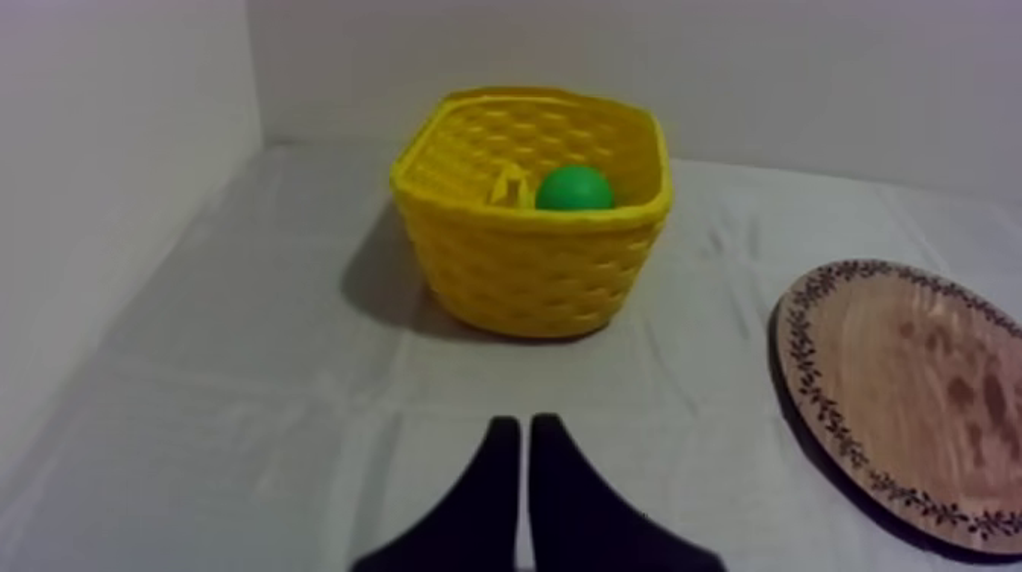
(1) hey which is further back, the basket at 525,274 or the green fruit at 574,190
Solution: The green fruit is further.
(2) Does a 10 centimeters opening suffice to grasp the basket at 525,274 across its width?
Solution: No
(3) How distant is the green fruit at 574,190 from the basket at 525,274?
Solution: 13 centimeters
